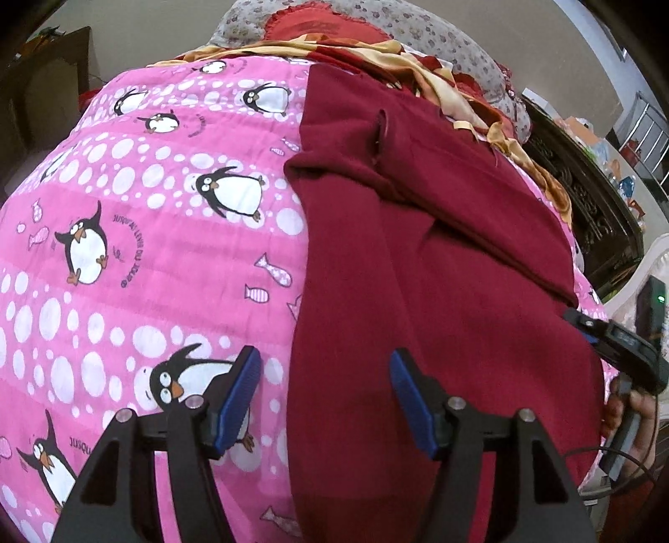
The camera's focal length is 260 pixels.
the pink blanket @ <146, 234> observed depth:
12.9cm
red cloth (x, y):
<439, 272>
